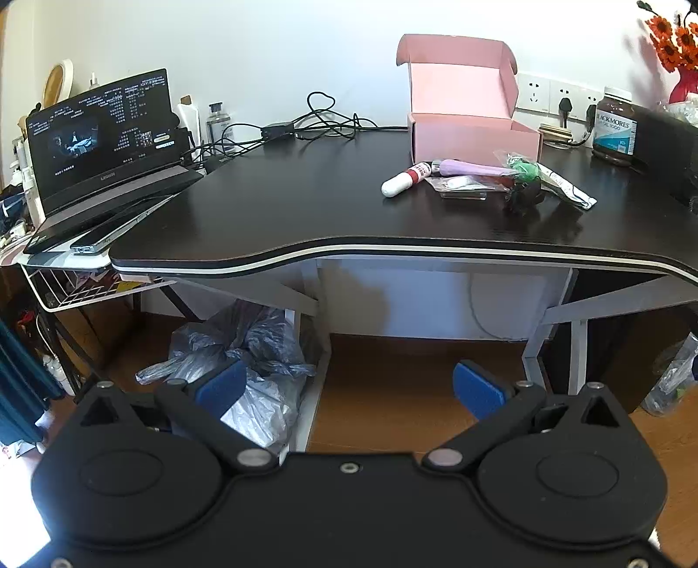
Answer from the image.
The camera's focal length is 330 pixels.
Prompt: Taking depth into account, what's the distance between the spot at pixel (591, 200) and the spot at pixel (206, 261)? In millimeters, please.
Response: 399 mm

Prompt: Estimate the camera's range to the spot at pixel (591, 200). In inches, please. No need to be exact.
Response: 11 in

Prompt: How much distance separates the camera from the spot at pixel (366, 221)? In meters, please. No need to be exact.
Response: 0.27 m

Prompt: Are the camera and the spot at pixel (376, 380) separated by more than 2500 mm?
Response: no

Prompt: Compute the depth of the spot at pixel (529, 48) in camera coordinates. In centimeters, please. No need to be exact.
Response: 53 cm

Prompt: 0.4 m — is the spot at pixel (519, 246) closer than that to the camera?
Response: yes

